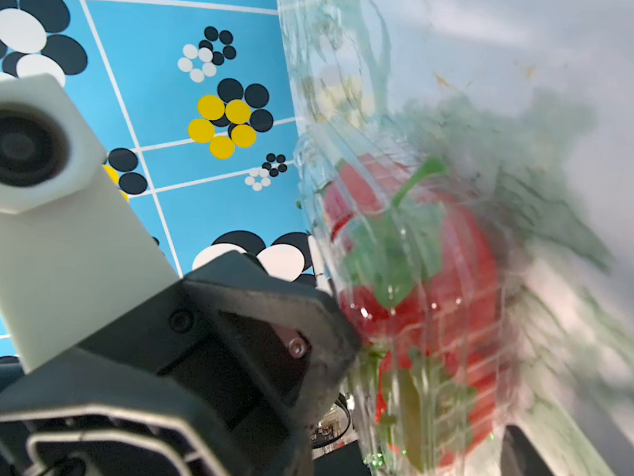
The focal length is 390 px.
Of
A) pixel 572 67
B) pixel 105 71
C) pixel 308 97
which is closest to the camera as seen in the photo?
pixel 572 67

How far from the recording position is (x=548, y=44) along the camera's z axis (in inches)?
2.68

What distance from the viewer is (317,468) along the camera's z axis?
405mm

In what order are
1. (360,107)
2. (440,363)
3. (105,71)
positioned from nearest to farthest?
(440,363), (360,107), (105,71)

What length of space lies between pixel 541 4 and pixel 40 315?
0.157 meters

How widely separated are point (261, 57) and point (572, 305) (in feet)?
1.494

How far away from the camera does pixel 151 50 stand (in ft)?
1.453

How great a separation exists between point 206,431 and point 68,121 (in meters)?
0.113

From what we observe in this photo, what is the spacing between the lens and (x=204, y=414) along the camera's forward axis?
0.247 feet

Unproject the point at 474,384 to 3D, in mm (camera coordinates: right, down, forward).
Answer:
(43, 37, 100)

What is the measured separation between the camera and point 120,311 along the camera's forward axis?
0.489 ft

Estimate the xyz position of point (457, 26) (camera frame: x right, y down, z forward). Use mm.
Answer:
(37, -52, 96)

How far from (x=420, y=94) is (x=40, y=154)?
0.120 metres

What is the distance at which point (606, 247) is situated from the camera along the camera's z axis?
0.213 ft

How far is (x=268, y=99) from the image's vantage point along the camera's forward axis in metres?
0.494

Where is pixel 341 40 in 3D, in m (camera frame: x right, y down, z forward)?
(0.014, -0.096, 0.201)

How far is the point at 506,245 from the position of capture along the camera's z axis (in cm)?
9.4

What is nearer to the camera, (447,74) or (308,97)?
(447,74)

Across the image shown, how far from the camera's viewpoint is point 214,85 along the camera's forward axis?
474mm

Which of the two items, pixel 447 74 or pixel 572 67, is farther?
pixel 447 74

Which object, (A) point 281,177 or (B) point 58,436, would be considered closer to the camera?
(B) point 58,436

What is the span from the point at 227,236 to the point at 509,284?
1.713 feet
